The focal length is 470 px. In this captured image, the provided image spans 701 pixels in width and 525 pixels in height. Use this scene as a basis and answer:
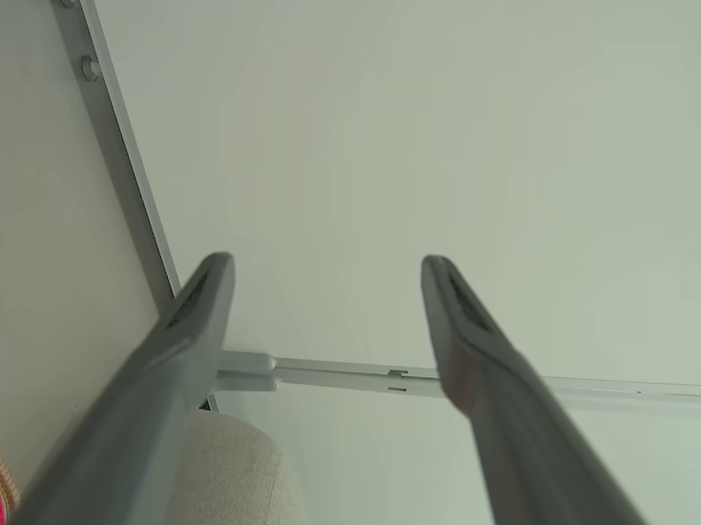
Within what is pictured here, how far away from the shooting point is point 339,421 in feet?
3.224

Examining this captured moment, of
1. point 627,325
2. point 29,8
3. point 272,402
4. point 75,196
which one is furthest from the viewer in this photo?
point 272,402

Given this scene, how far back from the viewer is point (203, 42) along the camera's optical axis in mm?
547

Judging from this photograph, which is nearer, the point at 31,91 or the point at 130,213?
the point at 31,91

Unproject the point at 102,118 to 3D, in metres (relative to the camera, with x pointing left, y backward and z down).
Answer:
(0.375, -0.669, -0.219)

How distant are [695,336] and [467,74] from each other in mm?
548

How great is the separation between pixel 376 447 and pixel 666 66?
0.846 metres

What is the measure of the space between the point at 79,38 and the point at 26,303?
1.218 feet

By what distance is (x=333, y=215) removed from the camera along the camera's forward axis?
0.684 metres

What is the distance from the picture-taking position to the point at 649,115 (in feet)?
1.788

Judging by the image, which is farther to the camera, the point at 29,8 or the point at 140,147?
the point at 140,147

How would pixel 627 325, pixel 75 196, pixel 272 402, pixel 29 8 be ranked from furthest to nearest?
pixel 272 402
pixel 627 325
pixel 75 196
pixel 29 8

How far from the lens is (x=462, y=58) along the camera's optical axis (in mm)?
533

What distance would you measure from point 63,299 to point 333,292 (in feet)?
1.318

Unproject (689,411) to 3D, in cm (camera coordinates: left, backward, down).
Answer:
(-58.2, -83.9, 25.6)

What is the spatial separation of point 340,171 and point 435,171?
127mm

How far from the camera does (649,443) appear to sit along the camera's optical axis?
0.902 metres

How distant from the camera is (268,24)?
1.730 ft

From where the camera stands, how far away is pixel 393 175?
635mm

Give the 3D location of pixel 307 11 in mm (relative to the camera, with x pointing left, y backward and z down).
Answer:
(48, -516, -286)

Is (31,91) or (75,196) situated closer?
(31,91)

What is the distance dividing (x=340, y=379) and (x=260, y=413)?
217mm

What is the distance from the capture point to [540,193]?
0.627 m
